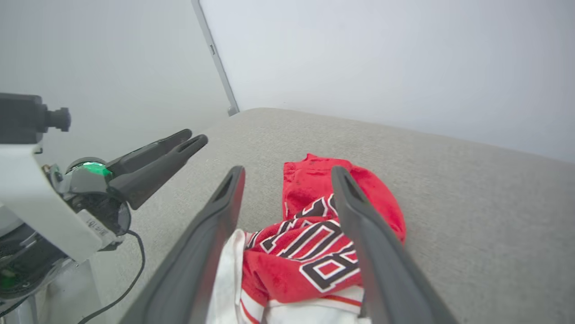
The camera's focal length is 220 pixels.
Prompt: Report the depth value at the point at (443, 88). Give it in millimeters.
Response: approx. 459mm

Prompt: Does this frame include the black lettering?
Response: yes

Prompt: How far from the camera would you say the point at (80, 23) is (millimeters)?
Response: approx. 626mm

